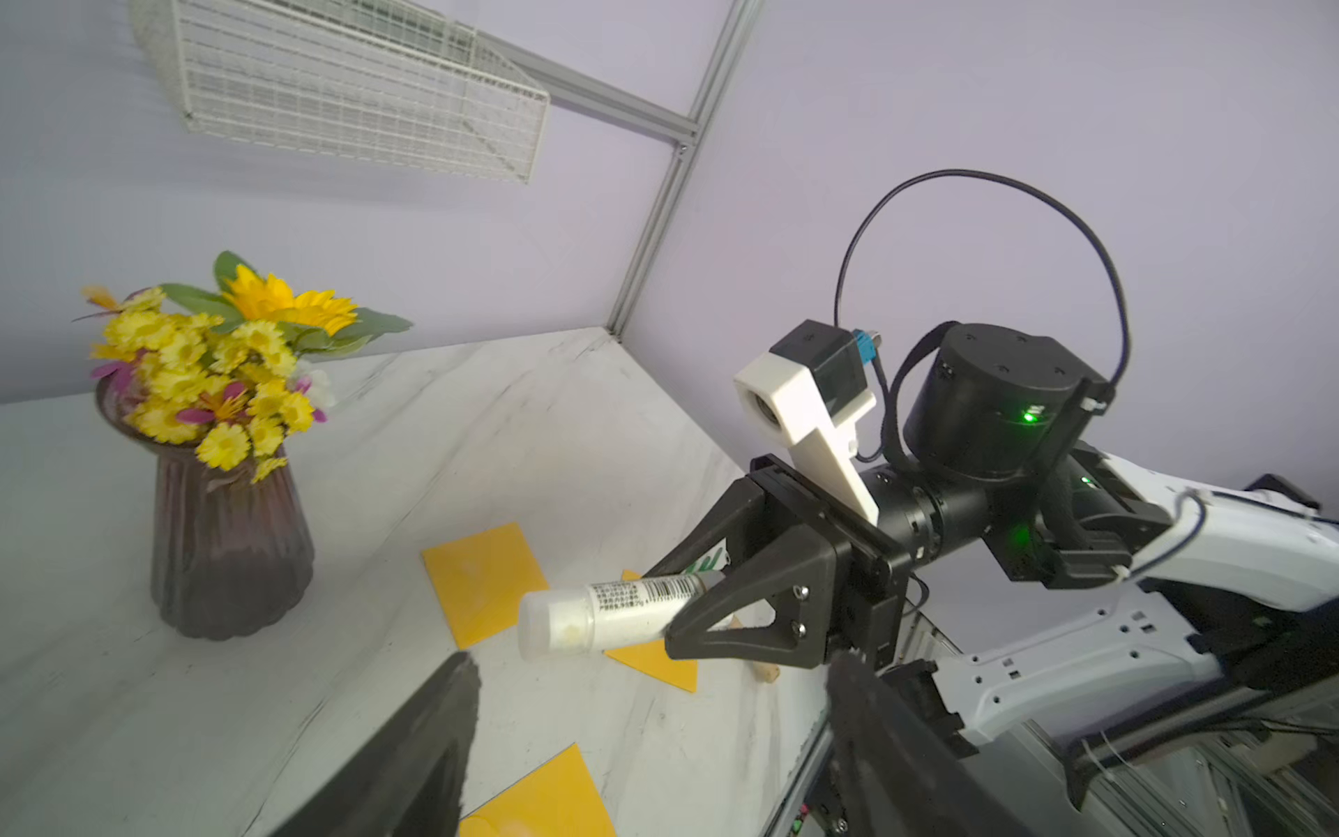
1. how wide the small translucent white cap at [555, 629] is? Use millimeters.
30
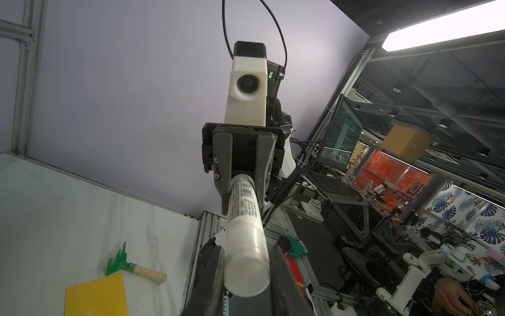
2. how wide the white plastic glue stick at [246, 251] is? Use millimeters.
23
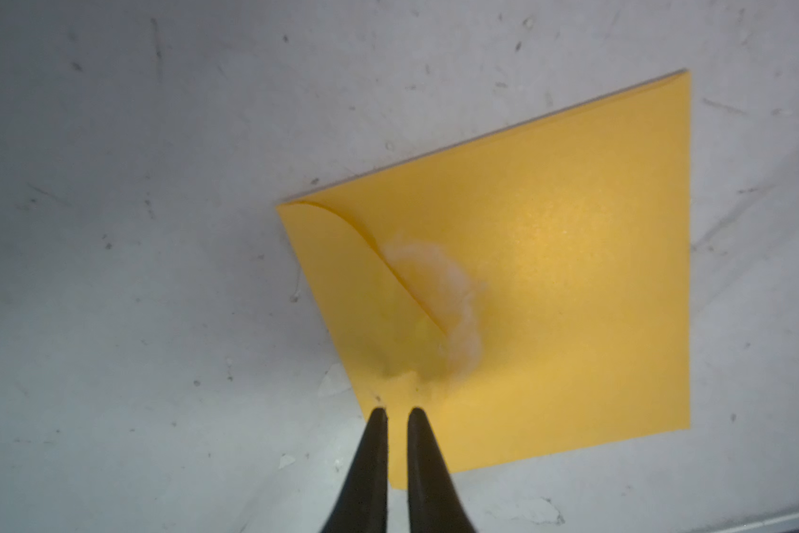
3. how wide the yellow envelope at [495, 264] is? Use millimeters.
110
